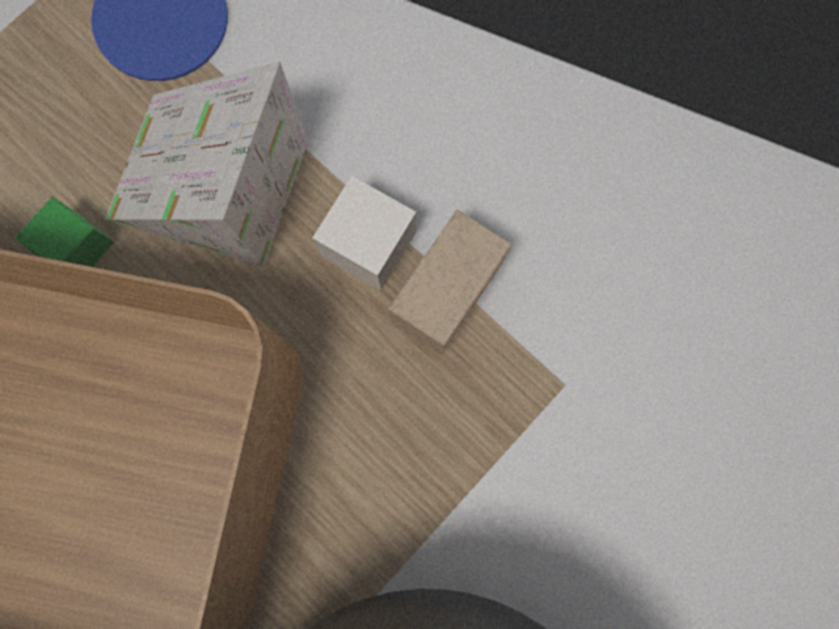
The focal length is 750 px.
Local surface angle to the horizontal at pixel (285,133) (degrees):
90
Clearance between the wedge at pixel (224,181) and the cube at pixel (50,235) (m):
0.008
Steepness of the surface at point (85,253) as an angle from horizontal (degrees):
90
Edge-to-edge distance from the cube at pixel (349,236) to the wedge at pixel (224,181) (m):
0.033
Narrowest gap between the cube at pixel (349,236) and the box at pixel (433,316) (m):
0.016
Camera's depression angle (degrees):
80
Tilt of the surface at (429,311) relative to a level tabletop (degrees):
0
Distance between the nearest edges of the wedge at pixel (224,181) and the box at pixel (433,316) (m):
0.087
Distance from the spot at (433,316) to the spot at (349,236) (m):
0.067
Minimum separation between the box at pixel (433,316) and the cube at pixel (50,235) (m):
0.181
